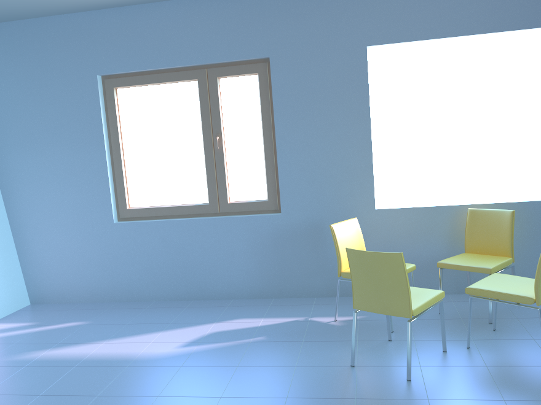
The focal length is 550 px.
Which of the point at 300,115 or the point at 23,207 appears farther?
the point at 23,207

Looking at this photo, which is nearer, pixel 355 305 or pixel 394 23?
pixel 355 305

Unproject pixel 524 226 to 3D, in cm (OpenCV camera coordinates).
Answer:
(193, 19, 417)

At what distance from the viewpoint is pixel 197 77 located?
4495mm

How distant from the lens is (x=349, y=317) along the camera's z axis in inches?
156

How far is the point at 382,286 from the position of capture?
9.70 feet

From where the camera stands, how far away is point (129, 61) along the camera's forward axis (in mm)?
4518

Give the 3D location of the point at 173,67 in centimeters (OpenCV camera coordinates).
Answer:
(-81, -111, 451)

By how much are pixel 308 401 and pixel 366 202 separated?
197 centimetres

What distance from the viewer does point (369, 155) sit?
14.1 feet

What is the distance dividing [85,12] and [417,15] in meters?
2.67

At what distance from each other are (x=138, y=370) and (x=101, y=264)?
172 cm

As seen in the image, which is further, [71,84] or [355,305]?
[71,84]

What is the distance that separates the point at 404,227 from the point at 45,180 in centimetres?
310

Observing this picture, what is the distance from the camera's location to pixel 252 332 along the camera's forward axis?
3811 mm

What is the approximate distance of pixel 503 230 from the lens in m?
3.90

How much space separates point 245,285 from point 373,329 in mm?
1294

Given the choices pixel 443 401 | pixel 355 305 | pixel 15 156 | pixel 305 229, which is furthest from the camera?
pixel 15 156

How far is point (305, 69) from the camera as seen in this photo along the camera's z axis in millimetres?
4291

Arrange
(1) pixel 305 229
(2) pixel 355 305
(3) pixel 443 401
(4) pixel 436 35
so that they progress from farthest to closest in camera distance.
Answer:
(1) pixel 305 229 → (4) pixel 436 35 → (2) pixel 355 305 → (3) pixel 443 401

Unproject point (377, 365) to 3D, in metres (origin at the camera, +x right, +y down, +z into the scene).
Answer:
(0.61, 0.94, 3.12)

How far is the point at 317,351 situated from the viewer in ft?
11.1

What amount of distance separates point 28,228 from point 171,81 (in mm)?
1865
